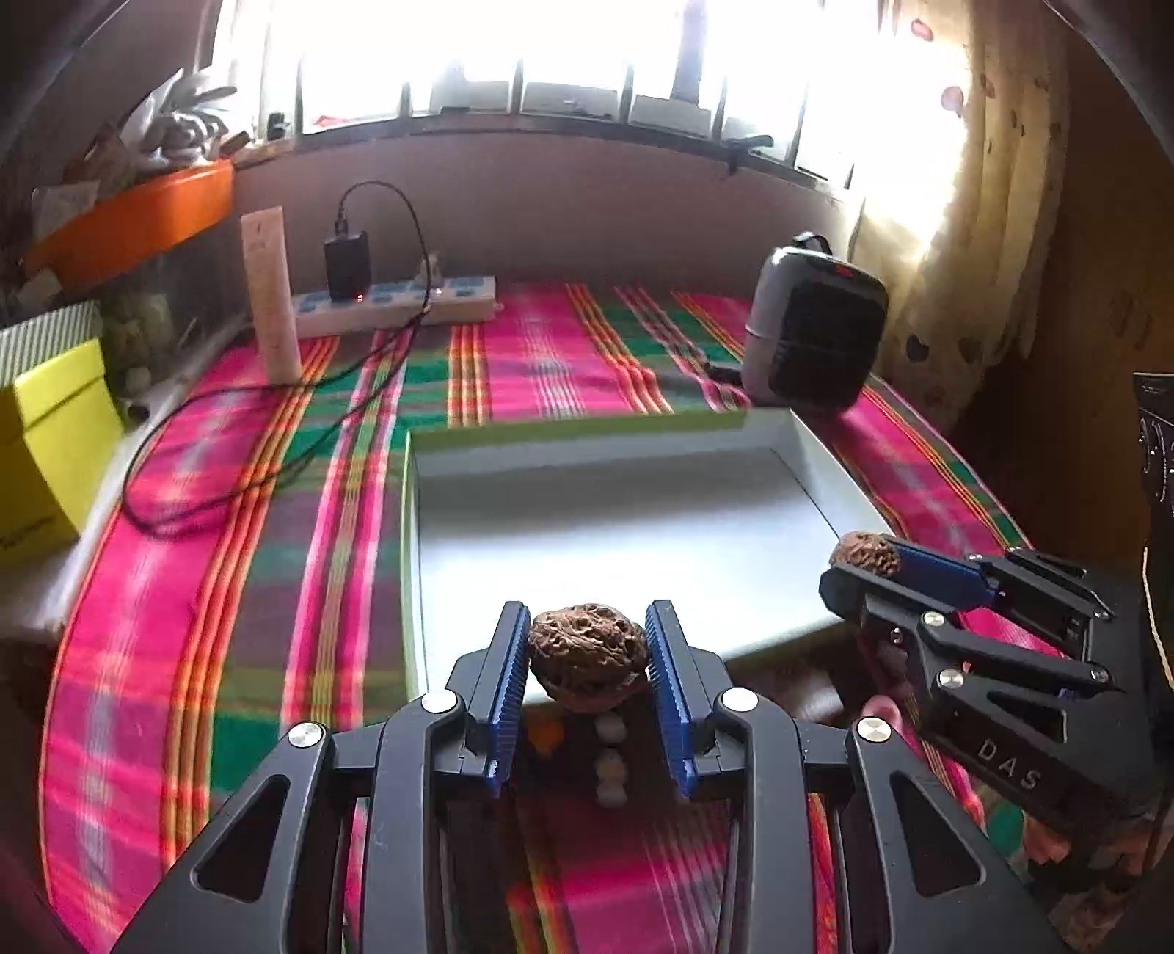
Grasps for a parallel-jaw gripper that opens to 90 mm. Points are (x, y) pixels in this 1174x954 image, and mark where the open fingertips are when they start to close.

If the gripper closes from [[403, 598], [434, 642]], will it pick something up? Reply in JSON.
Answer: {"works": false, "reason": "too_narrow"}

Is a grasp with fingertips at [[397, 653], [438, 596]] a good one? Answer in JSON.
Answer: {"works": false, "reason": "finger_hits_object"}

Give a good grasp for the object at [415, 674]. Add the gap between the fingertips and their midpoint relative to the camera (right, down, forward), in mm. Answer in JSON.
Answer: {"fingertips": [[388, 623], [448, 616]], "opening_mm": 26, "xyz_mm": [-70, 50, 173]}

